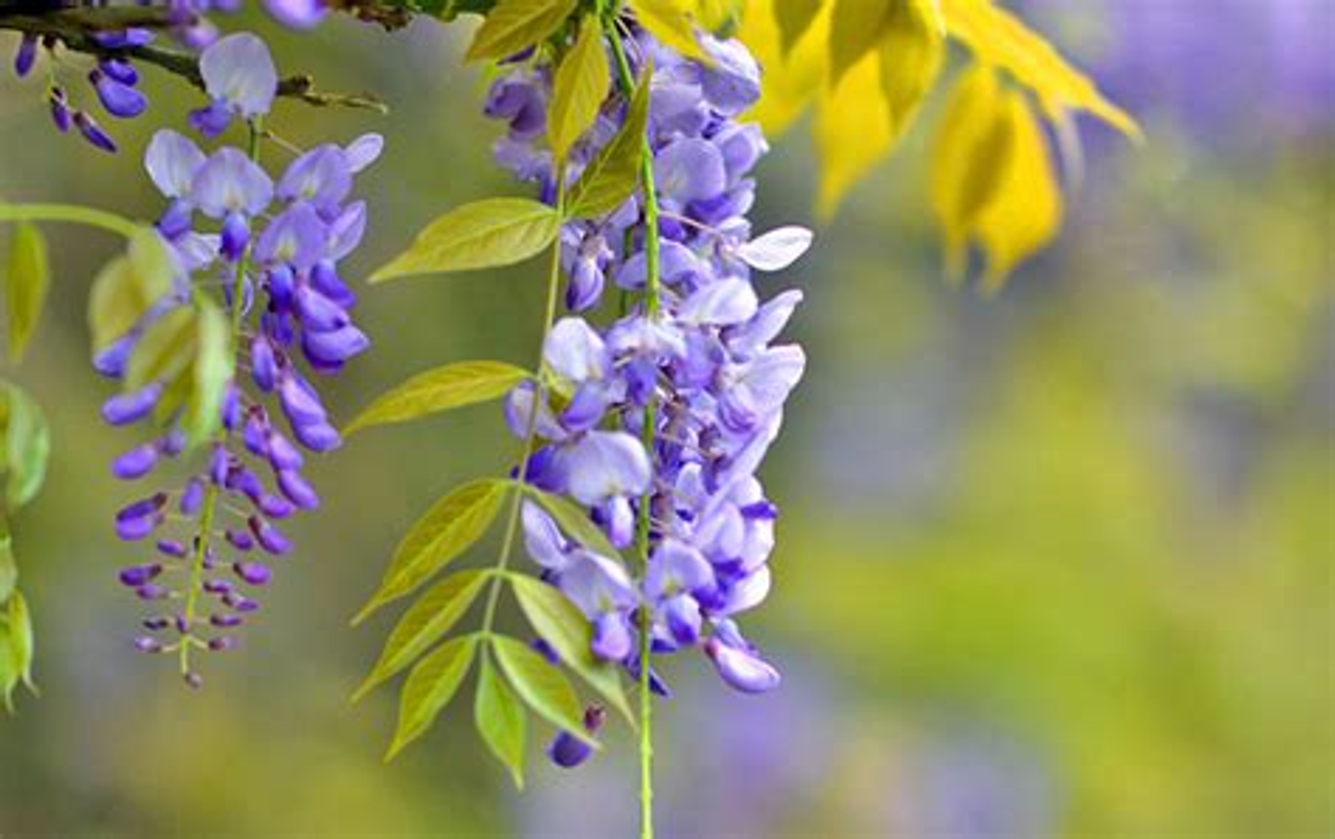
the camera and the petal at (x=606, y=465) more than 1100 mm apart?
no
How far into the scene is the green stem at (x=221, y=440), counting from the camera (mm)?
~796 mm
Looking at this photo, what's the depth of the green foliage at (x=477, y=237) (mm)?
~807 mm
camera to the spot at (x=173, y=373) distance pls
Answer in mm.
~749 mm
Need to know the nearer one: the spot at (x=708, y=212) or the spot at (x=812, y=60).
the spot at (x=708, y=212)
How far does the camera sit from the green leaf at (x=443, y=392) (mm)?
~800 mm
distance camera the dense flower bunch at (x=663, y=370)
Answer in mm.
~823 mm
